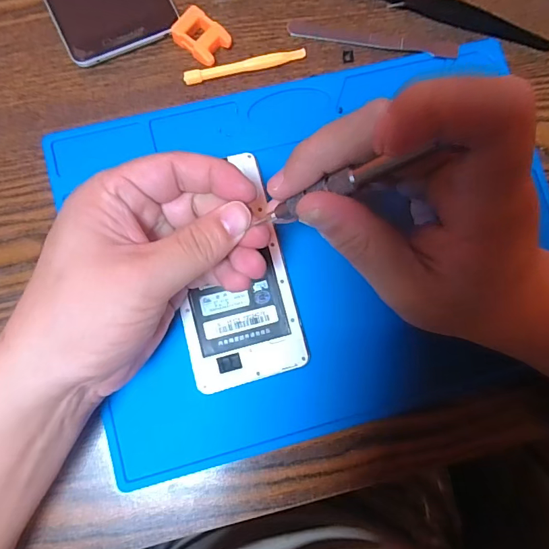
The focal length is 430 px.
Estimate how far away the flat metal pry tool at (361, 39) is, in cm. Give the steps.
Edges: (286, 28), (458, 50)
Real span across the view ≈ 12.2 cm
Apparent span = √((458 − 286)² + (50 − 28)²) = 173 px
Distance = focal length × real span / apparent span = 430 × 12.2 / 173 = 30.3 cm
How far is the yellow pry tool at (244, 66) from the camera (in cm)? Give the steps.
Edges: (183, 79), (306, 53)
Real span across the view ≈ 8.6 cm
Apparent span = √((306 − 183)² + (79 − 53)²) = 126 px
Distance = focal length × real span / apparent span = 430 × 8.6 / 126 = 29.3 cm
